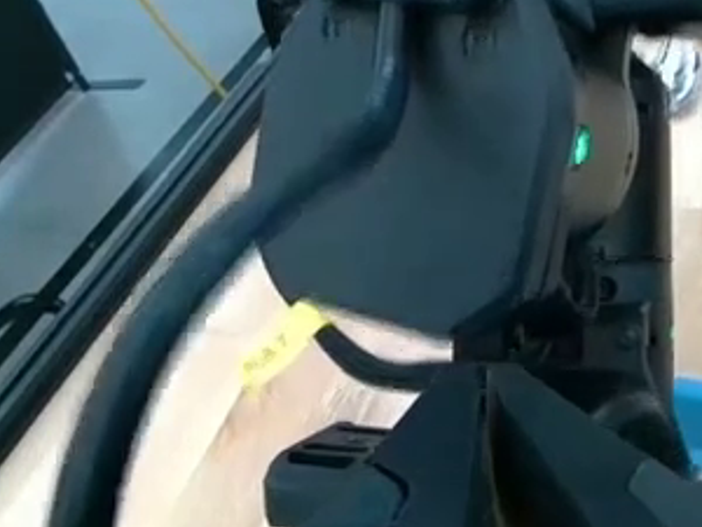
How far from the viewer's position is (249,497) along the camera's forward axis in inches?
14.34

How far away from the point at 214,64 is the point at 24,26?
0.622m

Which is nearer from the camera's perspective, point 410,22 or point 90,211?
point 410,22

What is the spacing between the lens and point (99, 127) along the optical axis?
8.396 ft

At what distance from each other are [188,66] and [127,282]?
2.355 meters

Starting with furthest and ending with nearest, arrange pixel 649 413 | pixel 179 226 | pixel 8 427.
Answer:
pixel 179 226 → pixel 8 427 → pixel 649 413

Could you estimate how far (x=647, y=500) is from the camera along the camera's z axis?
0.065 metres

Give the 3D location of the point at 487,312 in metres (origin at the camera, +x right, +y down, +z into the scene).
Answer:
(0.022, 0.008, 0.119)

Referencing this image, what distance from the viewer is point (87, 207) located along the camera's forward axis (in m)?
2.244

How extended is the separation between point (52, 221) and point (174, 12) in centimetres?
119.9

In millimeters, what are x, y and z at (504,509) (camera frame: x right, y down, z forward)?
(19, 30, 93)

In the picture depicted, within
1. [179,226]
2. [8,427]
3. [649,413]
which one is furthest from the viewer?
[179,226]

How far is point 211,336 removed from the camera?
1.462 feet

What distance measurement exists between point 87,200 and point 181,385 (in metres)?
1.974

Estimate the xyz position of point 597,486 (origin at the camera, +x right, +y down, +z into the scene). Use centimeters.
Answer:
(2.3, 2.0, 6.8)

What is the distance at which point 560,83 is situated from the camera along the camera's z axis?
116mm

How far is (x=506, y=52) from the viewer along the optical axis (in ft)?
0.389

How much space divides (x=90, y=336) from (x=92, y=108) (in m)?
2.387

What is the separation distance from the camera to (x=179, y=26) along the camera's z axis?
116.07 inches

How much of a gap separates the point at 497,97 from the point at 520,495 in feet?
0.205

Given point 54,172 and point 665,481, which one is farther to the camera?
point 54,172

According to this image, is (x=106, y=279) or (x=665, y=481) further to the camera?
(x=106, y=279)

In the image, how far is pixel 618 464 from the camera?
0.072 m
